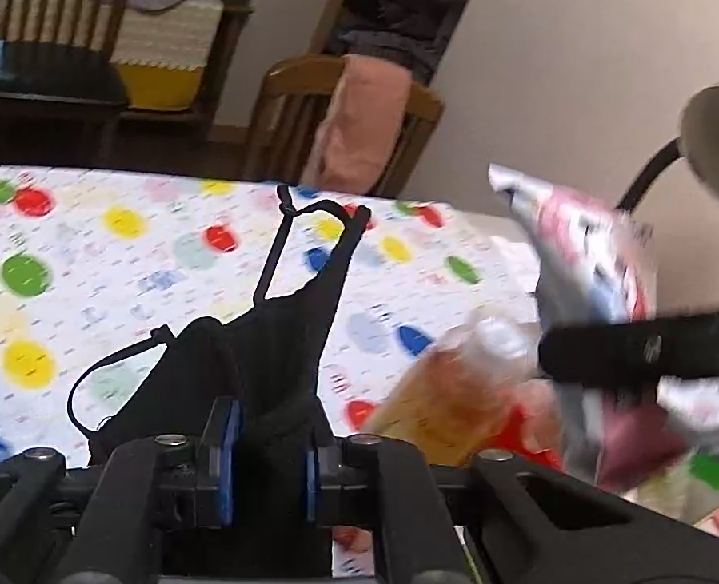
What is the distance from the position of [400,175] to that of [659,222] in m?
0.616

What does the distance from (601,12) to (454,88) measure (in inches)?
14.84

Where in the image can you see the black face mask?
(252, 355)

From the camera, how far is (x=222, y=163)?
201.3cm

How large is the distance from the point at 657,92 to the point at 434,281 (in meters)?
0.537

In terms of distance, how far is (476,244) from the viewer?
2.532ft

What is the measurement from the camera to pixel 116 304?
0.442 meters

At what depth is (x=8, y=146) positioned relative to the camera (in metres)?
1.543

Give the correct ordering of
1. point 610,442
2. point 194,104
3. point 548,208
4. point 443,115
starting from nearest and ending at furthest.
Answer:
point 610,442 → point 548,208 → point 443,115 → point 194,104

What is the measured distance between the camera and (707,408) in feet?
0.493

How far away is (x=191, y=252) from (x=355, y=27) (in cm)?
301.8

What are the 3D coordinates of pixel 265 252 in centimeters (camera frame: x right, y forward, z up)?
(-9.1, 57.3, 3.8)

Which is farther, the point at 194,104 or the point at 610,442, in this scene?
the point at 194,104

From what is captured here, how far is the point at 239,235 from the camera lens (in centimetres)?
57.7

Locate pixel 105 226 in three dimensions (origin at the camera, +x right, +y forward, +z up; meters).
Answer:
(-0.227, 0.504, 0.059)

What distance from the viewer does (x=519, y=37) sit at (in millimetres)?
1051

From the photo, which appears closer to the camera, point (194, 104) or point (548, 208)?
point (548, 208)

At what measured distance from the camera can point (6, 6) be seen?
1316mm
